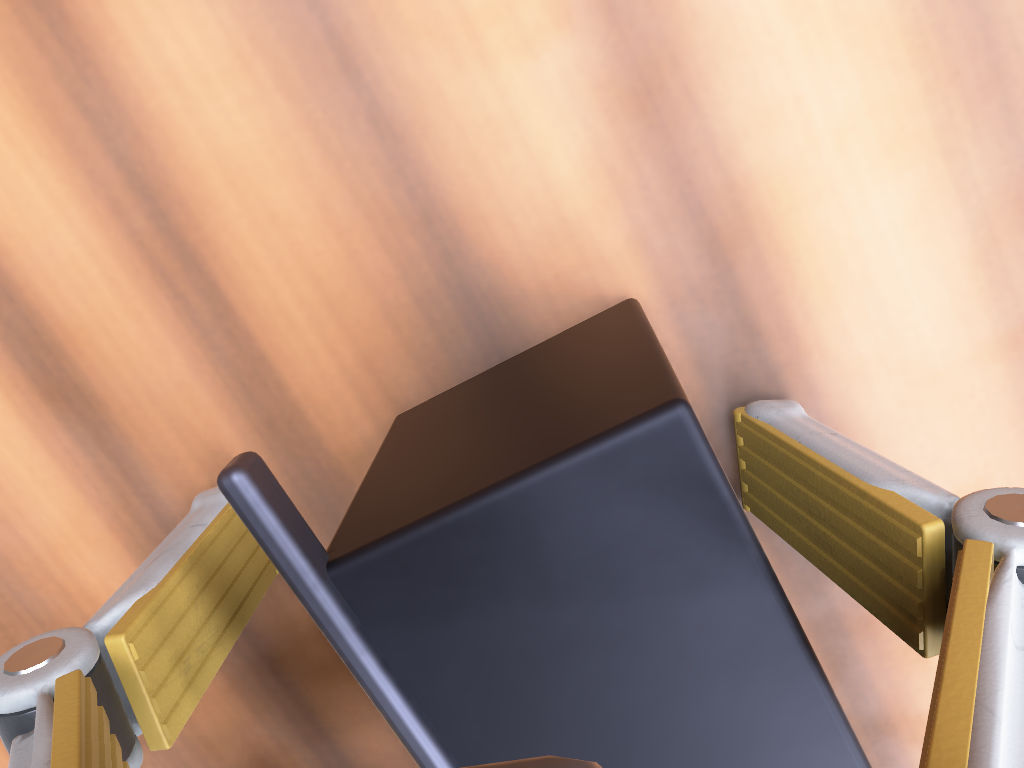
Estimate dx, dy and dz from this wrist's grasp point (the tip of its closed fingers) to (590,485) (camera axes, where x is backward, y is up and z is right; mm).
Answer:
(67, 12, 11)

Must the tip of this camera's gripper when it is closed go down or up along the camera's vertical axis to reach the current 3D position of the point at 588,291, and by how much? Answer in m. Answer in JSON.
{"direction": "up", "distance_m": 0.045}

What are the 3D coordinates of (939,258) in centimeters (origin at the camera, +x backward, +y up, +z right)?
(-15.6, 2.6, 8.7)

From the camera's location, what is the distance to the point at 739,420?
0.163 m

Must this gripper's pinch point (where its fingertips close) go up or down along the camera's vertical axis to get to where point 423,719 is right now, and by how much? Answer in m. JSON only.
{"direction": "down", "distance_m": 0.025}

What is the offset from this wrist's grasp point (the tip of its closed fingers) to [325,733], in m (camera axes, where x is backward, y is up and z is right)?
(-0.032, -0.067, -0.050)

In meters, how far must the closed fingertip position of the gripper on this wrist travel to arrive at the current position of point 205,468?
0.072

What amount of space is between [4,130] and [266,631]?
12.7cm

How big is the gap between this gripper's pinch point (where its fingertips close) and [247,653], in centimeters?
8.4

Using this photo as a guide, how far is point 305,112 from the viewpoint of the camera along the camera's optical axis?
0.499 feet

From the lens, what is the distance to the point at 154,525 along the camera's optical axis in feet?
0.605

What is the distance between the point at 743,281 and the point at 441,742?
105 mm

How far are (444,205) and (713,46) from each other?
0.060m

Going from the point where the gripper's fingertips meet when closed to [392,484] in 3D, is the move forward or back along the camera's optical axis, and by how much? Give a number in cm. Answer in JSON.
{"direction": "back", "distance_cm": 4.2}

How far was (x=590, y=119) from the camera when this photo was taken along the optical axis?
0.493ft

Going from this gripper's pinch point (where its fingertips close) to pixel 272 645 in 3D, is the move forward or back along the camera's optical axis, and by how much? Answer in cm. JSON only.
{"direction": "forward", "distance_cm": 2.3}

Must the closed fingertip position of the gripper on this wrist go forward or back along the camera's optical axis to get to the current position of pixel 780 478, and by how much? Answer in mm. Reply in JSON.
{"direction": "back", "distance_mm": 21}

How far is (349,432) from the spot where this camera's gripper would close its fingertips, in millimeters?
40

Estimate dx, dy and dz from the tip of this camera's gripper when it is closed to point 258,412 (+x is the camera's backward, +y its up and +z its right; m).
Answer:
(-0.003, 0.019, -0.058)

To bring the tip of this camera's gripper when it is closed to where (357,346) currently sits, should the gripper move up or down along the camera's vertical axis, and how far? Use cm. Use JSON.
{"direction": "up", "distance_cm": 3.4}
